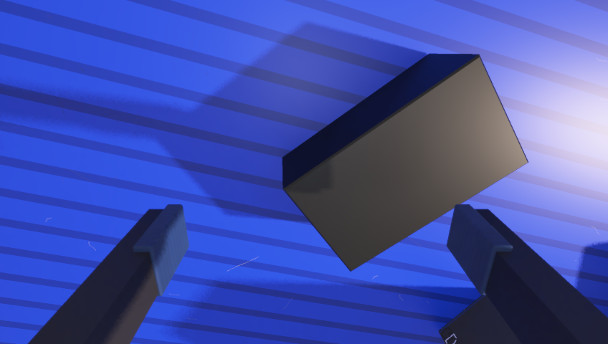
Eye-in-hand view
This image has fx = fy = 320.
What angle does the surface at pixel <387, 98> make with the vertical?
about 0°
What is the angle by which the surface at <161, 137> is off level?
about 0°
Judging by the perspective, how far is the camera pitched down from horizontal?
about 69°
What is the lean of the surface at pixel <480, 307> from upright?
about 0°
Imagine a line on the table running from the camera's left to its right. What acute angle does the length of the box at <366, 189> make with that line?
about 35°
